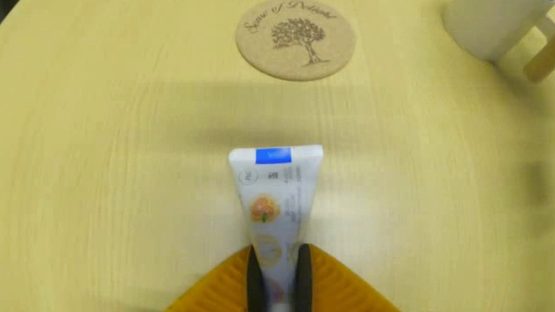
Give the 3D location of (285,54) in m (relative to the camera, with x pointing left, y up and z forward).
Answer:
(-0.006, 0.080, 0.185)

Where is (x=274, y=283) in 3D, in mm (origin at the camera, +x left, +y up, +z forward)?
(1, -69, 122)

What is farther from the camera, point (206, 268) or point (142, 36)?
point (142, 36)

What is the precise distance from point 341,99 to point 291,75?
3.8 cm

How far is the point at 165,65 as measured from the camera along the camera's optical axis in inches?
7.18

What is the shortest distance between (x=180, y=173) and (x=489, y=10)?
0.891ft

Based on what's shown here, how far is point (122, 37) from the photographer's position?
190 mm

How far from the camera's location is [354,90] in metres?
0.182

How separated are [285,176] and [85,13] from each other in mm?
268

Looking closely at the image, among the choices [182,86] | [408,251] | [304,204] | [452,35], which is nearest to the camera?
[304,204]

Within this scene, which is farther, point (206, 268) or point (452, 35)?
point (452, 35)

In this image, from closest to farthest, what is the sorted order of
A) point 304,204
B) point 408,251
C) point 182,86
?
1. point 304,204
2. point 408,251
3. point 182,86

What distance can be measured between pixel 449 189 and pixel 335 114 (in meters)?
0.096

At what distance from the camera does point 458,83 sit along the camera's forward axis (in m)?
0.190

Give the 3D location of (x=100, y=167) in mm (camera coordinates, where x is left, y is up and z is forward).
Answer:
(113, -11, 156)

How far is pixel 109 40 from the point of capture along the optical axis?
189mm

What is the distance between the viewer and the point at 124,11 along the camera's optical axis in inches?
7.90

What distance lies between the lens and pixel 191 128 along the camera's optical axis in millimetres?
168

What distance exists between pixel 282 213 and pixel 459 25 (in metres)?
0.238

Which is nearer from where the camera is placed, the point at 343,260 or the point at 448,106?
the point at 343,260

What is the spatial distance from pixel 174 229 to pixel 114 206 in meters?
0.042

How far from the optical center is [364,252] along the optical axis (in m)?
0.149

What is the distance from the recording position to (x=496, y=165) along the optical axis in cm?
16.9
